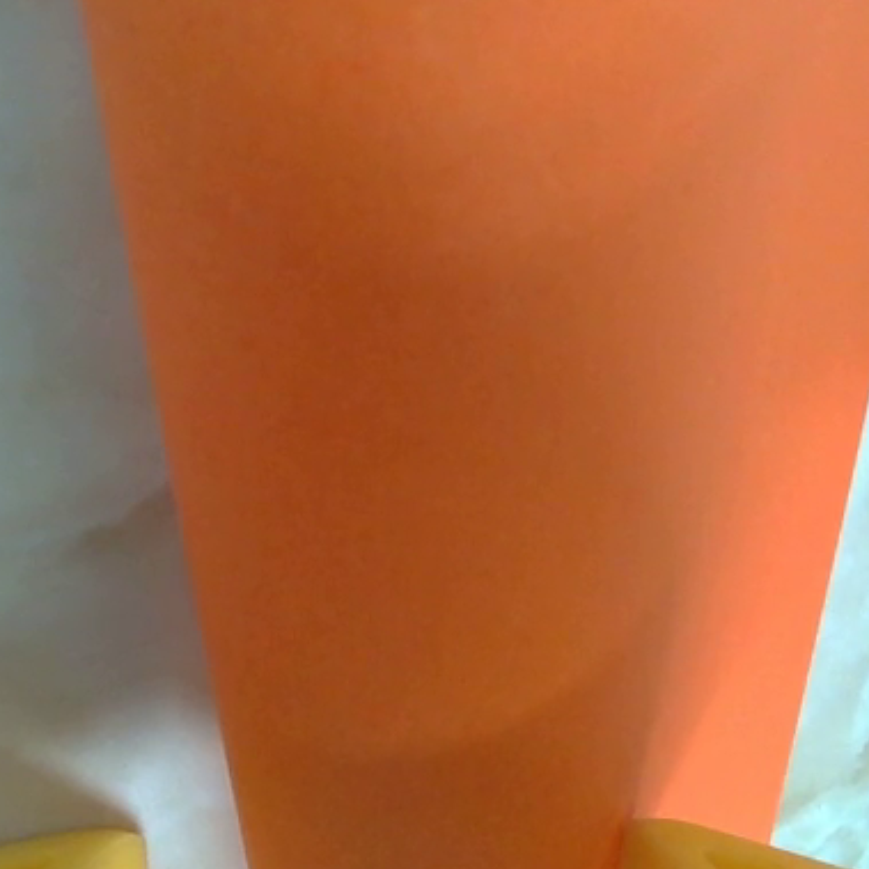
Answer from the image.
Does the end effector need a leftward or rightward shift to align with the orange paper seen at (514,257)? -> Hmm, right.
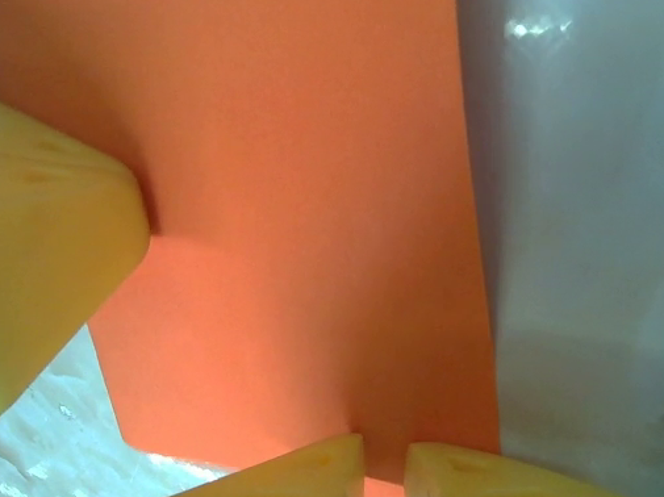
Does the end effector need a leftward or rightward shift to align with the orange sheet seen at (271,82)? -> Hmm, left.
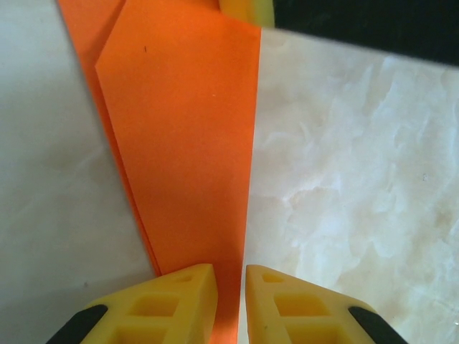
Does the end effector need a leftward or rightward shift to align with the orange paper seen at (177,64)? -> Hmm, left.
